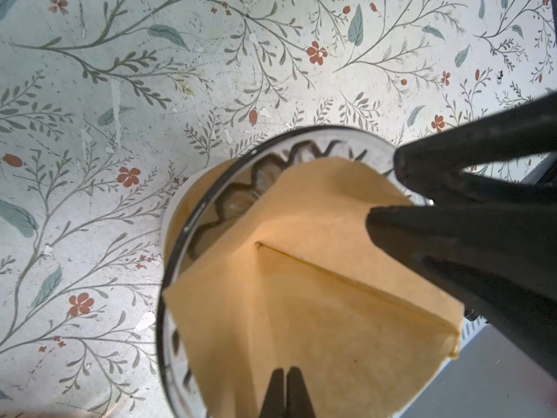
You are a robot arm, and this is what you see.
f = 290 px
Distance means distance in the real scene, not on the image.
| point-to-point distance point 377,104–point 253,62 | 12.9cm |
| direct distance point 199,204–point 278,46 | 20.6cm |
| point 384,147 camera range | 11.0cm |
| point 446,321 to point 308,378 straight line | 5.9cm |
